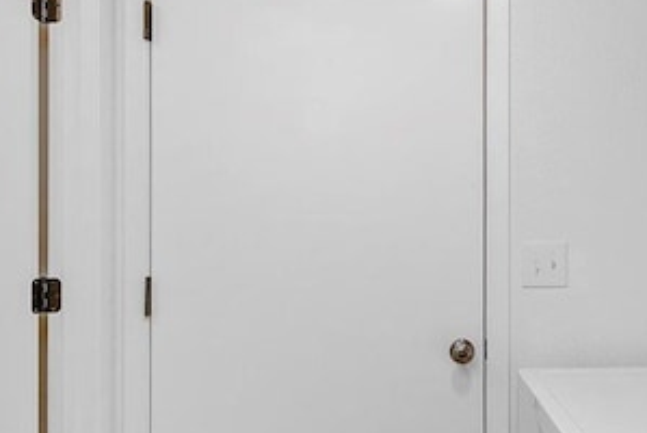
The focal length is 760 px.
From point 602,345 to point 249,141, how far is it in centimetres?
111

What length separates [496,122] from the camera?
80.2 inches

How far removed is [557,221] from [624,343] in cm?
38

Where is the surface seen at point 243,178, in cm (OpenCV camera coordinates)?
(-20, -10, 212)

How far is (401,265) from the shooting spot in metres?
2.06

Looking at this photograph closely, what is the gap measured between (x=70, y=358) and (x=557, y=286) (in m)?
1.26

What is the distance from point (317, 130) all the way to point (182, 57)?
0.40m

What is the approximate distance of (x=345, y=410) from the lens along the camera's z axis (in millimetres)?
2058

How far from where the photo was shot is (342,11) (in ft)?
6.93

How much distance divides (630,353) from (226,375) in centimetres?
110

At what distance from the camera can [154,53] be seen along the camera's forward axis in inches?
85.2

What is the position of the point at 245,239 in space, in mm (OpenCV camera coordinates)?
(-199, 64, 2113)

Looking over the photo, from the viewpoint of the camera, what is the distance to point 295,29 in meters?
2.13

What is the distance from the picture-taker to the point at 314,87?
83.0 inches

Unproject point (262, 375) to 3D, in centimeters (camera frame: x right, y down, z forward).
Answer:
(-16, 43, 209)

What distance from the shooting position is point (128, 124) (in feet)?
7.07

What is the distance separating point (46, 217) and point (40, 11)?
0.50 meters

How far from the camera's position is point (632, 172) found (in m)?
2.01
